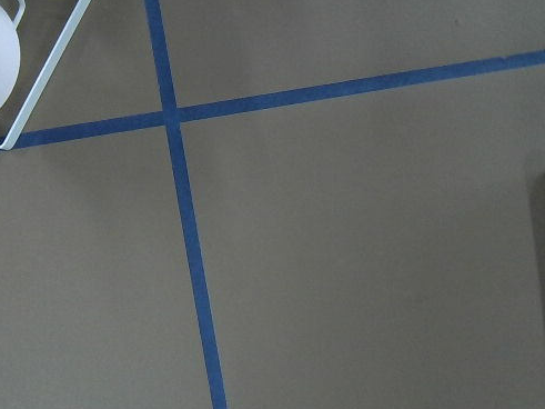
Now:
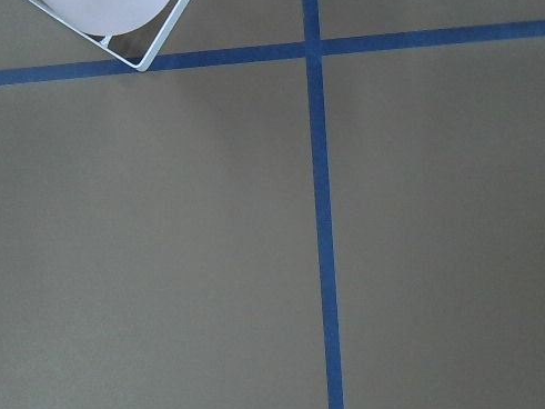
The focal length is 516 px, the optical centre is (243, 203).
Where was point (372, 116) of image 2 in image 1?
[232, 174]
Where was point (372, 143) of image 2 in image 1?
[234, 199]
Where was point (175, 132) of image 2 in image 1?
[46, 205]
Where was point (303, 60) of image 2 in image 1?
[163, 128]
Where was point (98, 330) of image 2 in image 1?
out of view
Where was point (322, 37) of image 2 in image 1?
[178, 105]
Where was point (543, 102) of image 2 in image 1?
[380, 149]
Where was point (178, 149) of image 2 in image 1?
[50, 221]
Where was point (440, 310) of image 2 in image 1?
[313, 346]
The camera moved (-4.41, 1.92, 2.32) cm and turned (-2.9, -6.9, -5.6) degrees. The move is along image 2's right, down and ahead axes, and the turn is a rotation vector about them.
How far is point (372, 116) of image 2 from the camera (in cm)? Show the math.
In image 1: (232, 174)
Lens distortion: small
Without the rotation = (232, 174) rotated by (2.9, 6.9, 5.6) degrees = (299, 150)
Parallax in x = 299 - 372 = -73 px
Pixels from centre = 299 - 243 = 56 px
Depth = (focal length * move right - pixels from centre * move ahead) / parallax = (516 * (-4.41) - 56 * 2.32) / (-73) = (-2275.56 - 129.92) / (-73) = -2405.48 / (-73) = 33.0 cm
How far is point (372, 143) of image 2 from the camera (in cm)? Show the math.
In image 1: (234, 199)
Lens distortion: small
Without the rotation = (234, 199) rotated by (2.9, 6.9, 5.6) degrees = (298, 175)
Parallax in x = 298 - 372 = -74 px
Pixels from centre = 298 - 243 = 55 px
Depth = (focal length * move right - pixels from centre * move ahead) / parallax = (516 * (-4.41) - 55 * 2.32) / (-74) = (-2275.56 - 127.6) / (-74) = -2403.16 / (-74) = 32.5 cm
